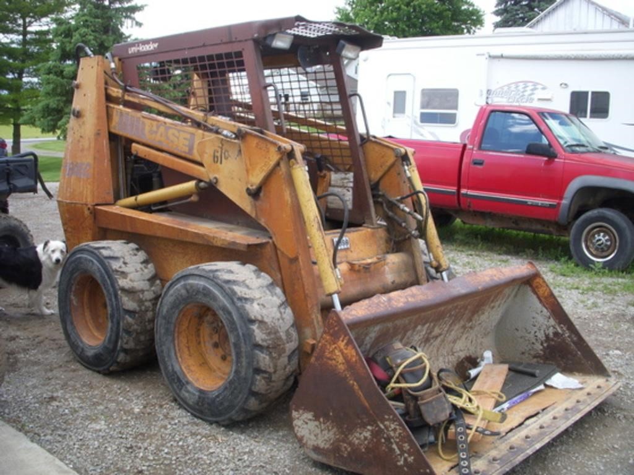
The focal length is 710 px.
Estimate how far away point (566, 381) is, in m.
4.336
